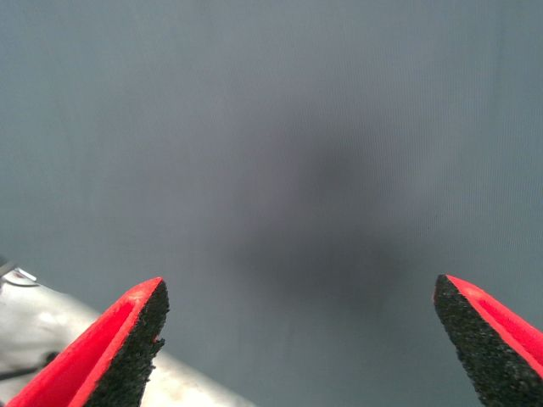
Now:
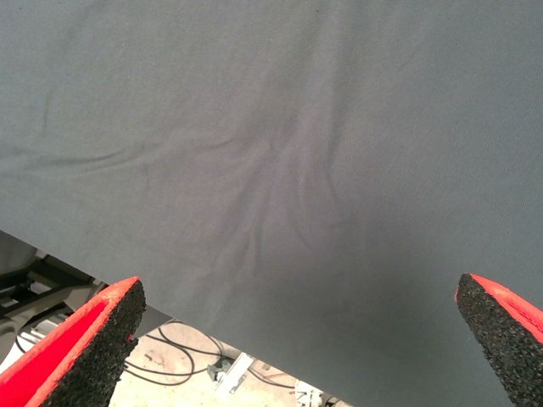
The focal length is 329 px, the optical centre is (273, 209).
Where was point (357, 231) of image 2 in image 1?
[385, 349]
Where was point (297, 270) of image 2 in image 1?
[317, 368]
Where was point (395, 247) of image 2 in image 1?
[415, 367]
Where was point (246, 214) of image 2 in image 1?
[283, 317]
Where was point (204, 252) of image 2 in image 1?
[231, 339]
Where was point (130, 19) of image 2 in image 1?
[203, 109]
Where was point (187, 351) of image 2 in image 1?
hidden
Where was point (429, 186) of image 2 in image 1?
hidden
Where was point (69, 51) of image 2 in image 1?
[122, 126]
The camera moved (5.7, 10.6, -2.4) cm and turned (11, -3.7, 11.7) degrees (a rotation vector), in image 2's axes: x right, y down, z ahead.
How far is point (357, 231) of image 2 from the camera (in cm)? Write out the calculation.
Same point in image 1: (385, 349)
Lens distortion: small
Without the rotation = (385, 349) rotated by (-11, 3.7, -11.7) degrees = (459, 404)
Parallax in y = 404 - 231 = 173 px
Pixels from centre = 404 - 209 = 195 px
Depth = (focal length * move down - pixels from centre * move ahead) / parallax = (329 * 10.6 - 195 * (-2.4)) / 173 = (3487.4 - (-468)) / 173 = 3955.4 / 173 = 22.9 cm
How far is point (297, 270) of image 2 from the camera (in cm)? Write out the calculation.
Same point in image 1: (317, 368)
Lens distortion: small
Without the rotation = (317, 368) rotated by (-11, 3.7, -11.7) degrees = (388, 441)
Parallax in y = 441 - 270 = 171 px
Pixels from centre = 441 - 209 = 232 px
Depth = (focal length * move down - pixels from centre * move ahead) / parallax = (329 * 10.6 - 232 * (-2.4)) / 171 = (3487.4 - (-556.8)) / 171 = 4044.2 / 171 = 23.7 cm
